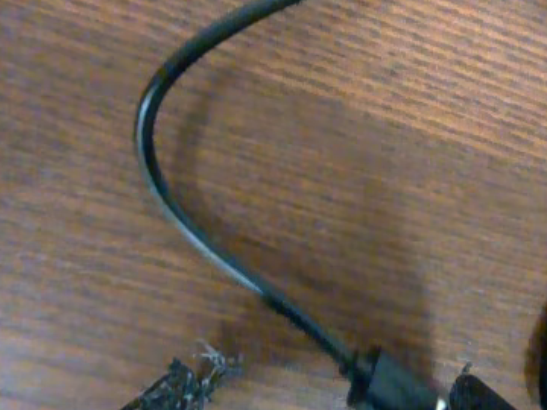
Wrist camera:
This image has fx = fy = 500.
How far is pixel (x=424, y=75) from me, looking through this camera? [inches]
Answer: approx. 4.3 in
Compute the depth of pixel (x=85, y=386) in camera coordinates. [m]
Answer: approx. 0.104 m
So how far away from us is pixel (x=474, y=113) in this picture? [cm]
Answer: approx. 11.0 cm
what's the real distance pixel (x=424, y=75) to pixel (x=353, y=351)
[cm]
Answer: approx. 6.4 cm
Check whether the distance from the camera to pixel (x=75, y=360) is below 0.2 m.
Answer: yes
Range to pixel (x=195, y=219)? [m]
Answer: approx. 0.107 m
